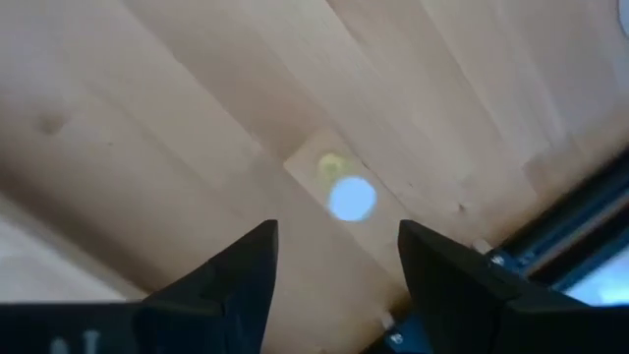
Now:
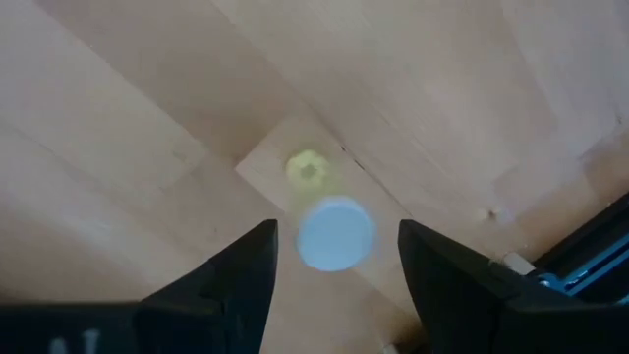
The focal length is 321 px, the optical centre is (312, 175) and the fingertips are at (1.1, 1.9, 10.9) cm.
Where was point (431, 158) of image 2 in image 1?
[416, 162]
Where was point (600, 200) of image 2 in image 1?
[542, 200]
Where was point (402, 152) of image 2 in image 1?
[395, 157]
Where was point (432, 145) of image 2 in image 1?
[416, 152]
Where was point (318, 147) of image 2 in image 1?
[338, 151]
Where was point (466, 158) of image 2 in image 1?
[440, 164]
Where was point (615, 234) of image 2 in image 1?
[551, 225]
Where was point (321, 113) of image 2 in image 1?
[341, 128]
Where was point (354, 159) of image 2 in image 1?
[362, 161]
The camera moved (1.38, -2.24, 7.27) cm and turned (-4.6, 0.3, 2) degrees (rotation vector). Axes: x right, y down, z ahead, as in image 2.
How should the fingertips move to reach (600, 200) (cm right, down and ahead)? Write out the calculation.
In image 1: (542, 200)
Lens distortion: small
With the camera's turn undone = (542, 200) rotated by (4.6, -0.3, -2) degrees = (539, 166)
Parallax in x = 539 − 600 = -61 px
Pixels from centre = 539 − 312 = 227 px
Depth = (focal length × move right − pixels from centre × move ahead) ÷ parallax = (321 × 1.38 − 227 × 7.27) ÷ (-61) = (442.98 − 1650.29) ÷ (-61) = -1207.31 ÷ (-61) = 19.8 cm
Right of the camera ≈ 18.1 cm
Down from the camera ≈ 1.6 cm
From the fingertips = (right, down, depth) − fingertips = (18.1, 1.6, 19.8) − (1.1, 1.9, 10.9) = (17.0, -0.3, 8.9) cm
Is that point where the fingertips would close? no
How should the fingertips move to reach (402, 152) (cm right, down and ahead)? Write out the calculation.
In image 1: (395, 157)
Lens distortion: small
With the camera's turn undone = (395, 157) rotated by (4.6, -0.3, -2) degrees = (393, 128)
Parallax in y = 128 − 152 = -24 px
Pixels from centre = 128 − 175 = -47 px
Depth = (focal length × move down − pixels from centre × move ahead) ÷ parallax = (321 × (-2.24) − (-47) × 7.27) ÷ (-24) = (-719.04 − (-341.69)) ÷ (-24) = -377.35 ÷ (-24) = 15.7 cm
Right of the camera = (x − centre x) × depth ÷ focal length = (402 − 312) × 15.7 ÷ 321 = 4.4 cm
Down from the camera = (y − centre y) × depth ÷ focal length = (152 − 175) × 15.7 ÷ 321 = -1.1 cm
From the fingertips = (right, down, depth) − fingertips = (4.4, -1.1, 15.7) − (1.1, 1.9, 10.9) = (3.3, -3.0, 4.8) cm
Is that point where the fingertips would close? no
